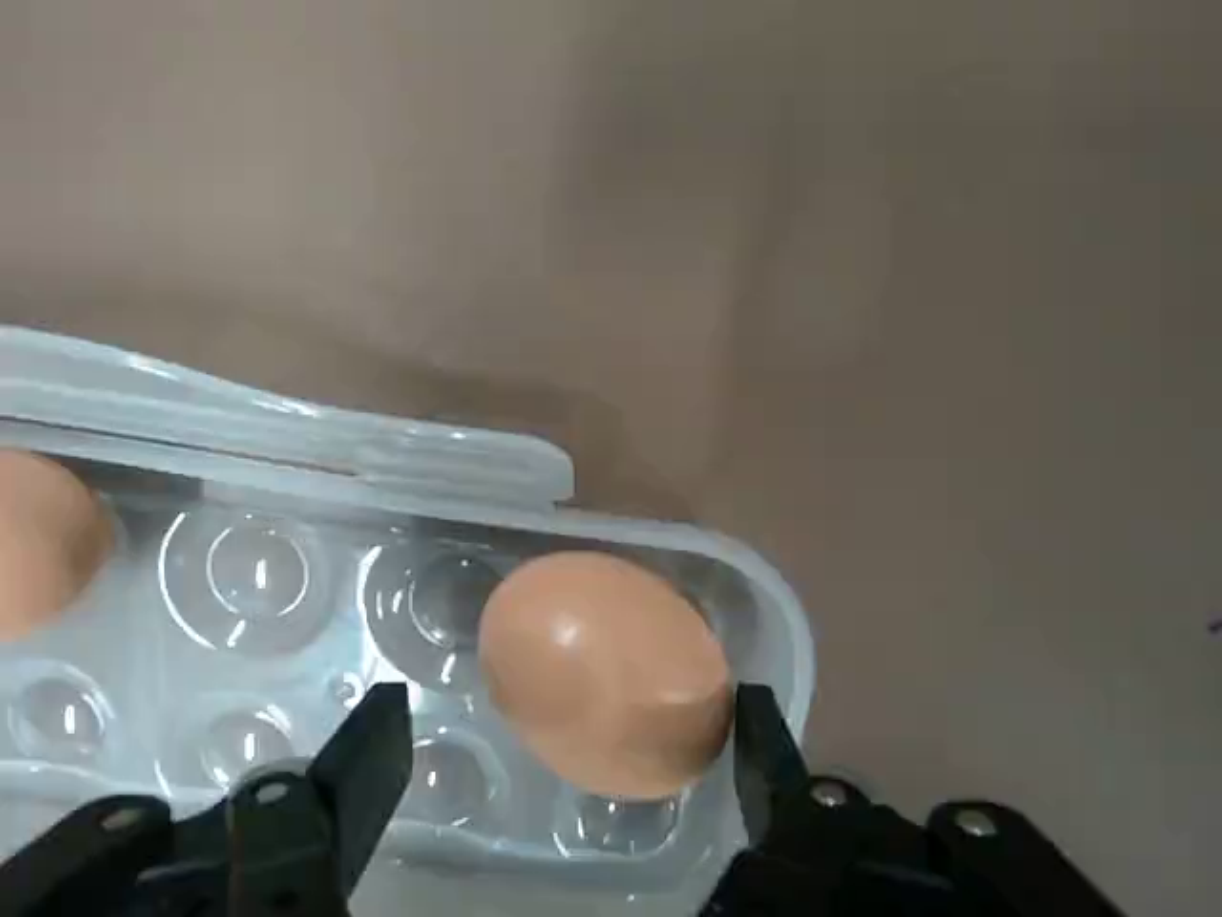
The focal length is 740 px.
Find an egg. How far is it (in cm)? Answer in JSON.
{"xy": [604, 669], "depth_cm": 13.0}
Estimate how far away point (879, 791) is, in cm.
17.7
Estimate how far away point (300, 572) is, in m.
0.167
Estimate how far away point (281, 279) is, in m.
0.160
